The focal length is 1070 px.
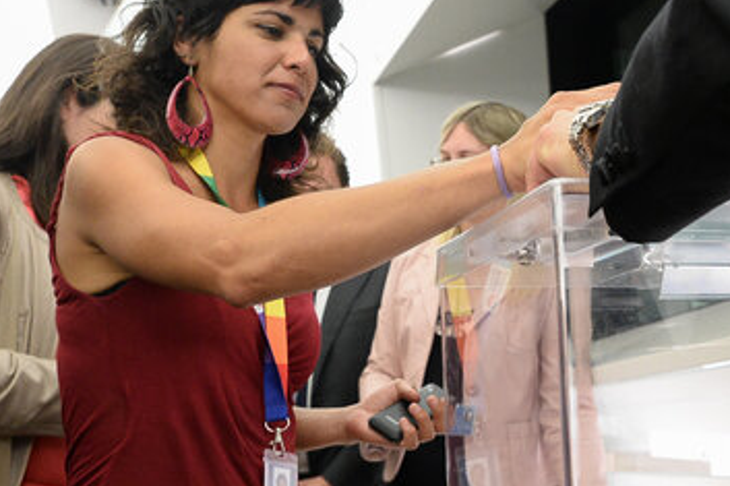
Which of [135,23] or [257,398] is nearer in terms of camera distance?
[257,398]

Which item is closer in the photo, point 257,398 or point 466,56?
point 257,398

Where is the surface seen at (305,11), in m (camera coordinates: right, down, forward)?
(-0.07, -0.29, 1.39)

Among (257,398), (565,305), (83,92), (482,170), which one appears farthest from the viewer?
(83,92)

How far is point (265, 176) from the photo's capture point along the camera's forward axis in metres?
1.53

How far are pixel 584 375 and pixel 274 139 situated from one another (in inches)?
32.6

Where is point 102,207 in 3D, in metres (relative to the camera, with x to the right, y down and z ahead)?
(-0.27, -0.03, 1.15)

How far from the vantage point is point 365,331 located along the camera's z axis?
2.43 metres

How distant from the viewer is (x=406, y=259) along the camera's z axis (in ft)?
7.85

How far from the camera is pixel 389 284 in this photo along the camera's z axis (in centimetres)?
236

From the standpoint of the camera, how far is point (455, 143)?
246cm

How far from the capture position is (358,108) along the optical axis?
13.2 ft

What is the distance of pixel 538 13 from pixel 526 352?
8.23 ft

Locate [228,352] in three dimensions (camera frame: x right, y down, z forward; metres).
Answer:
(-0.15, 0.12, 1.22)

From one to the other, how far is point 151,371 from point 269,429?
0.17m

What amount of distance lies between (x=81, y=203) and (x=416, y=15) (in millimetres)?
2159

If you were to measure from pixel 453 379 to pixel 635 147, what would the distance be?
1.95 ft

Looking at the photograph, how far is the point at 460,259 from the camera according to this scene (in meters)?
1.07

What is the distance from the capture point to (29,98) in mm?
1891

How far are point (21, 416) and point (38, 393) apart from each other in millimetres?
38

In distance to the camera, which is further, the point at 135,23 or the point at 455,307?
the point at 135,23

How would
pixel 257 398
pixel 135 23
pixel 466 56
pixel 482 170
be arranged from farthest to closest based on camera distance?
pixel 466 56 > pixel 135 23 > pixel 257 398 > pixel 482 170

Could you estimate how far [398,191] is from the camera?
98cm
